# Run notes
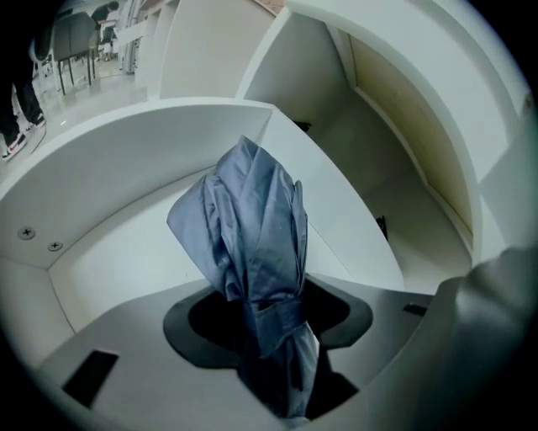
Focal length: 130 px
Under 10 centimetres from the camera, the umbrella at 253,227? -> yes
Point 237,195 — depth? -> 7.0 centimetres
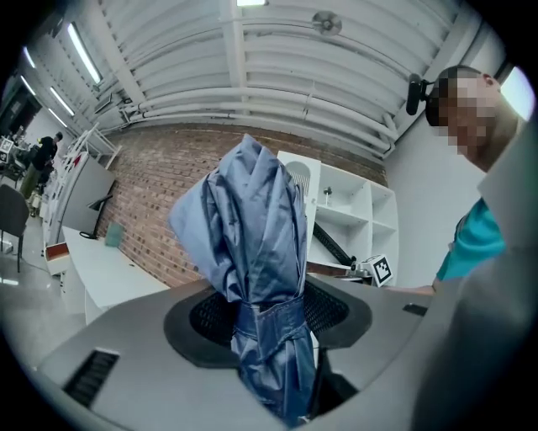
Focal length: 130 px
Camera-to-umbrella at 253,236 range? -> 8.1 centimetres
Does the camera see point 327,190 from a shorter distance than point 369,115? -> yes
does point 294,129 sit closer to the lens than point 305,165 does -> no
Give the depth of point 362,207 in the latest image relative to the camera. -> 79.6 centimetres
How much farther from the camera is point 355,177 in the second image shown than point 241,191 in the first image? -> 73.3 centimetres
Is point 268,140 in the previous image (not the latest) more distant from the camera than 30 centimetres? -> no
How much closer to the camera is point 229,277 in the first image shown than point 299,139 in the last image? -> 122.9 centimetres
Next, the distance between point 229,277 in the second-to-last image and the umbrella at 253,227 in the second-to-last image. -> 3.0 centimetres
